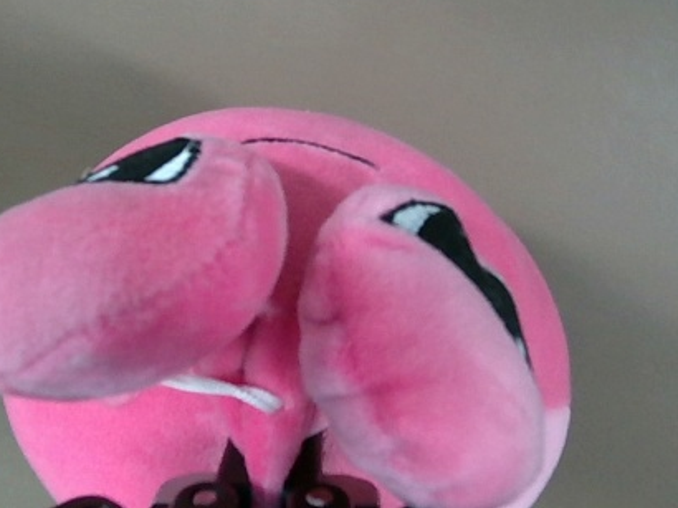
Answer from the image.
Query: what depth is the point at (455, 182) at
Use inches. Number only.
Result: 6.5
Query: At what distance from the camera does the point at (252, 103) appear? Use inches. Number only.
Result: 15.3
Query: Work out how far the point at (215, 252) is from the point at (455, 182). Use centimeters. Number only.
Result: 8.4
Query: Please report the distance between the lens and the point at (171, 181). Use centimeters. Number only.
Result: 11.0
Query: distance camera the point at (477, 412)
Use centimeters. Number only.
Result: 10.0
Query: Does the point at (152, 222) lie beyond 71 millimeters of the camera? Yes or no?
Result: yes
